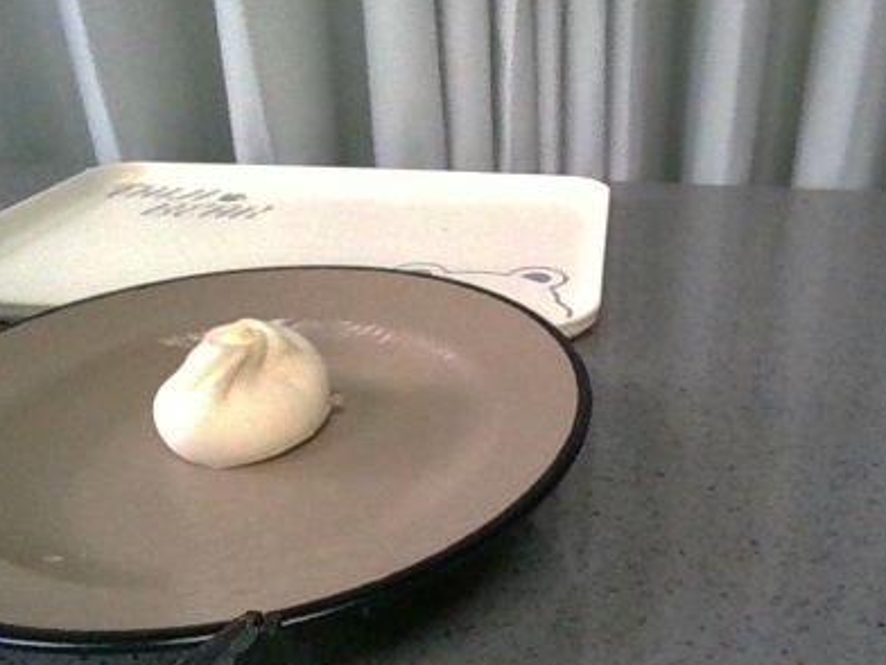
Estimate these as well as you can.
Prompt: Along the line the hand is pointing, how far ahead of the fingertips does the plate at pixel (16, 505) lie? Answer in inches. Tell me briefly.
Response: The plate at pixel (16, 505): 5.9 inches.

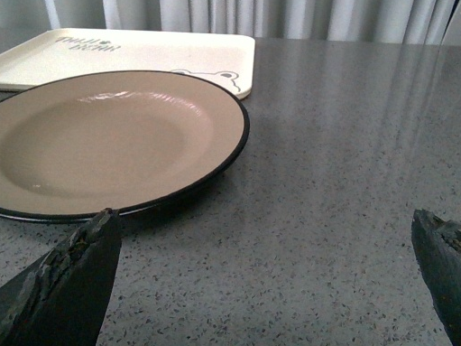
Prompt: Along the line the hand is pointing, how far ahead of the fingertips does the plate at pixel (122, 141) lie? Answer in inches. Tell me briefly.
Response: The plate at pixel (122, 141): 7.9 inches.

